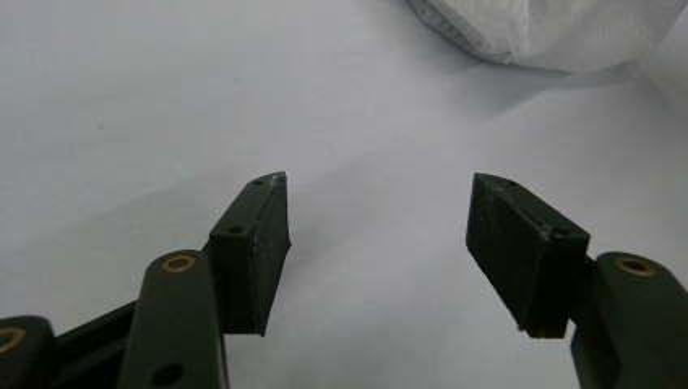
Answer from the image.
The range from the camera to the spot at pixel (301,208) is 14.5 cm.
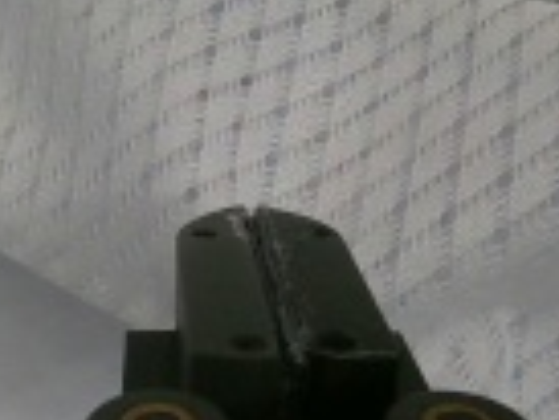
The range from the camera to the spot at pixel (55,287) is 13.5 cm.
